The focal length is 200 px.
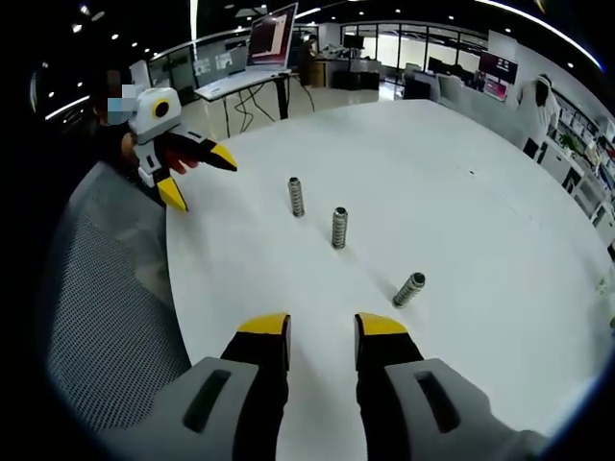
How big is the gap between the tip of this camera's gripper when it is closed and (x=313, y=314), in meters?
0.073

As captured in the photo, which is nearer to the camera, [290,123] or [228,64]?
[290,123]

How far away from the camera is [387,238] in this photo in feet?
0.824

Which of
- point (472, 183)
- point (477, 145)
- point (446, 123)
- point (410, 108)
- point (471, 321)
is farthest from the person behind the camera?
point (410, 108)

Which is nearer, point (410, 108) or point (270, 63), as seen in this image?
point (270, 63)

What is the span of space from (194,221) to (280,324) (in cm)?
28.1

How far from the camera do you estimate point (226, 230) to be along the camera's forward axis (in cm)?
27.8

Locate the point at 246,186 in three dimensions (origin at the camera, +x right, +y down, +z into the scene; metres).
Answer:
(-0.122, -0.074, 0.345)

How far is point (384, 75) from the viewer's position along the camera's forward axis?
3.691 metres

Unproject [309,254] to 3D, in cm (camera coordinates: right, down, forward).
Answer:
(-0.6, 3.1, 24.3)

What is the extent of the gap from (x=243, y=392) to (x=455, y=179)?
1.477 ft

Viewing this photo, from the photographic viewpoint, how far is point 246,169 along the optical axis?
1.262ft

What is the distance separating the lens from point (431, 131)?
1.652 feet

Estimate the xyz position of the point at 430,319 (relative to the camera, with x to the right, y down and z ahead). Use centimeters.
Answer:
(12.3, 9.7, 17.5)

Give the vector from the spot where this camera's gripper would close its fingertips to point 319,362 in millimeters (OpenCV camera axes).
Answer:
(0, 64, 35)

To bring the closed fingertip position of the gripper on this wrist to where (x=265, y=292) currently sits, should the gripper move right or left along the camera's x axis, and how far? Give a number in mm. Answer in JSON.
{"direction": "left", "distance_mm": 58}

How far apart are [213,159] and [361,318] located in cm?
26.3

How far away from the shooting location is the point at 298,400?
0.441ft

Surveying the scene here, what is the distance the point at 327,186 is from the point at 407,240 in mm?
155

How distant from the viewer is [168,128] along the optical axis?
209 mm

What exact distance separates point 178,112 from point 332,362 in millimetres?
356

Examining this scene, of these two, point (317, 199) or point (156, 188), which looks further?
point (317, 199)

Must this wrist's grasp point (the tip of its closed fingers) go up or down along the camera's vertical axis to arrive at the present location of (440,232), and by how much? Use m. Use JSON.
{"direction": "up", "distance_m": 0.055}

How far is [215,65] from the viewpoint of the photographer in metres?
3.173

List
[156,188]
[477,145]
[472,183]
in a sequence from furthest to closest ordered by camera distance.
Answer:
[477,145]
[472,183]
[156,188]

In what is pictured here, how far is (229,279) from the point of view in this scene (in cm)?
22.5

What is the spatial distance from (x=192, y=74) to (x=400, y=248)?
5.691m
